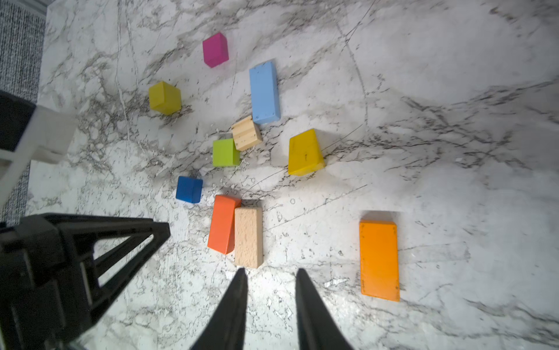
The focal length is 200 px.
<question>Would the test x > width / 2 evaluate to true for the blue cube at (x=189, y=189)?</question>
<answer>no</answer>
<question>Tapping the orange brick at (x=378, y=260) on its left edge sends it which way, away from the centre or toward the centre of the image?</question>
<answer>away from the centre</answer>
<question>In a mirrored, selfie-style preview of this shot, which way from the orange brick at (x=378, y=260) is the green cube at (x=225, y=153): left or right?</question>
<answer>right</answer>
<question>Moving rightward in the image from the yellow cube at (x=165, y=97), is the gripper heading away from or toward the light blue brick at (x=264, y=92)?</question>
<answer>toward</answer>
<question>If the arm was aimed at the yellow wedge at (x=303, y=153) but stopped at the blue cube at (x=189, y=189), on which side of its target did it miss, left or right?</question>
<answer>left</answer>
